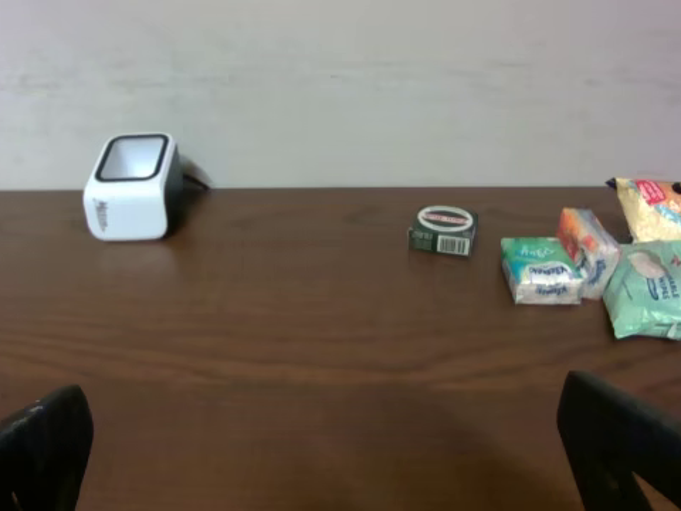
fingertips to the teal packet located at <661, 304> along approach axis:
8.9 inches
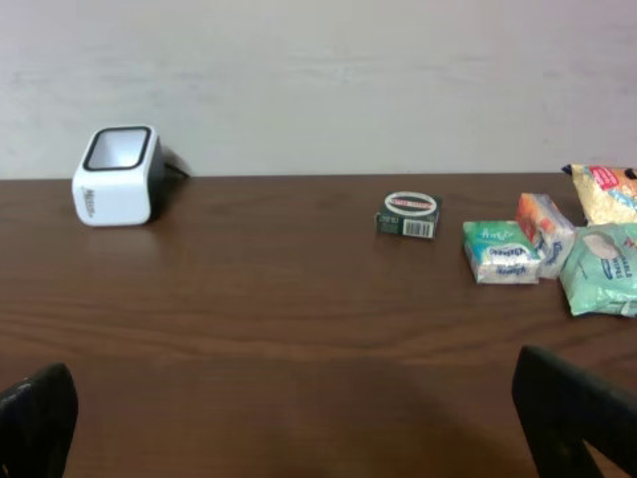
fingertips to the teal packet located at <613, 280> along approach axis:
8.9 inches
